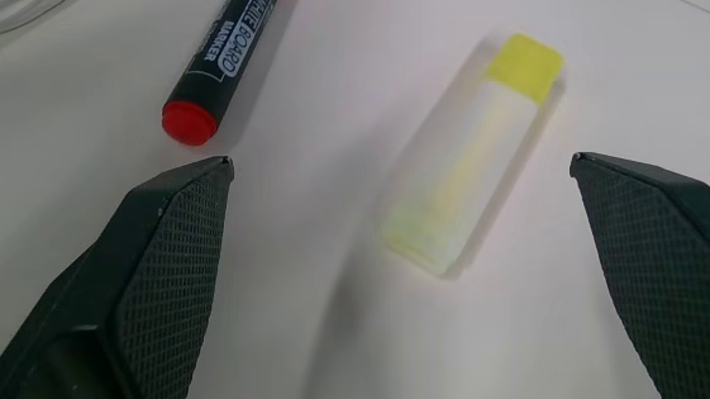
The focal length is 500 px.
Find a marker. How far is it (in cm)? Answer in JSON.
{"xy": [203, 94], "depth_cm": 16.0}
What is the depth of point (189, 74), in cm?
16.5
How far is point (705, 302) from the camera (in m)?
0.064
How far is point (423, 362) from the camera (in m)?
0.140
